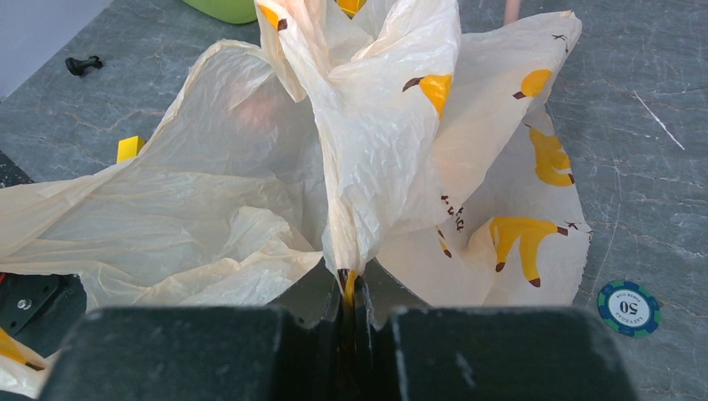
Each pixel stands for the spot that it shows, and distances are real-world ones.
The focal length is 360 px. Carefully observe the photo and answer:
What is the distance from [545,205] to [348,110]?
252 millimetres

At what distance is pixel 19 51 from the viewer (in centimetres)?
55.7

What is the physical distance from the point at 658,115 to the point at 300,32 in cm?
35.5

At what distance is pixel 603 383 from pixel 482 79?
0.755 ft

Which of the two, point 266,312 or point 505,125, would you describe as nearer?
point 266,312

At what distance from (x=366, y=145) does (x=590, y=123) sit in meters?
0.316

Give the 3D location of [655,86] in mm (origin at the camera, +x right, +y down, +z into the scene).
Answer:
(284, -108, 334)

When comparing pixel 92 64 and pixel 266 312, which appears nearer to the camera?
pixel 266 312

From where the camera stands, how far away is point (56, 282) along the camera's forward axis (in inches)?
14.10

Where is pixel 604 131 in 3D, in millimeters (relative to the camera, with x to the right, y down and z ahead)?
(230, -64, 326)

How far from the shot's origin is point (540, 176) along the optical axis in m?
0.313

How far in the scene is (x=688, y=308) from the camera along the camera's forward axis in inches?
10.22

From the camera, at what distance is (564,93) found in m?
0.349

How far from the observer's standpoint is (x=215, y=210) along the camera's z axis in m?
0.269

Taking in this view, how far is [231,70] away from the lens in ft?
0.854

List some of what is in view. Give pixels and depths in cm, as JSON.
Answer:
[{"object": "poker chip", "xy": [628, 307], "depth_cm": 26.5}, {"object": "plastic bag", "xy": [346, 209], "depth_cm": 10.5}]

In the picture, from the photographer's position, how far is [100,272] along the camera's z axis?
0.210 meters

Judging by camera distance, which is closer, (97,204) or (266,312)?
(266,312)
